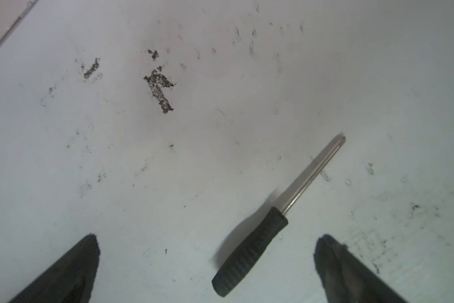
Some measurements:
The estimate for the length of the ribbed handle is 7.6 cm.
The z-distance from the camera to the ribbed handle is 16.5 cm.
